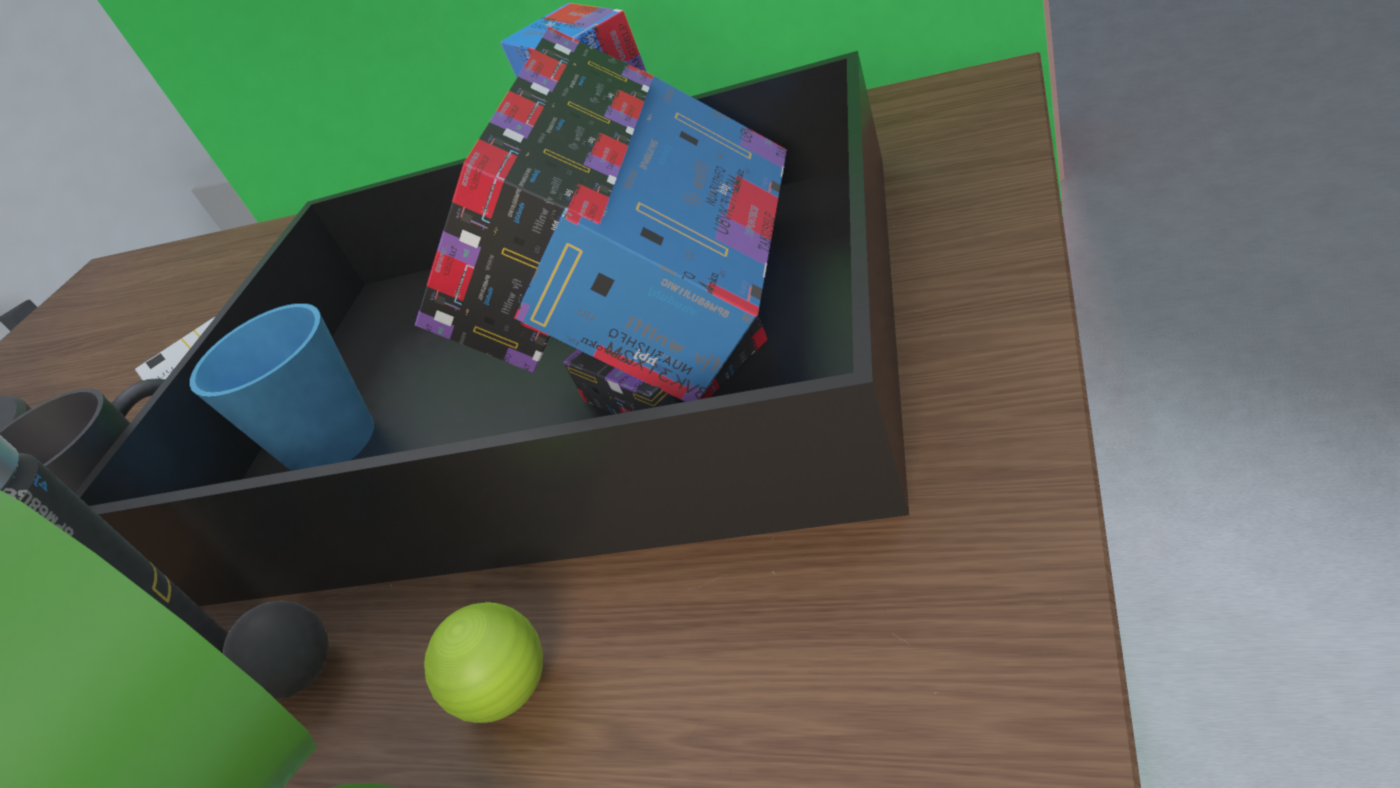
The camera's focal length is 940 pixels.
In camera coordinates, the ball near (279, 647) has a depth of 398 mm.
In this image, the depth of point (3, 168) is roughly 2519 mm.
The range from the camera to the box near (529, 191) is 403 mm.
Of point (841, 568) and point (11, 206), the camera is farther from point (11, 206).
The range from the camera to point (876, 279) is 424 mm.
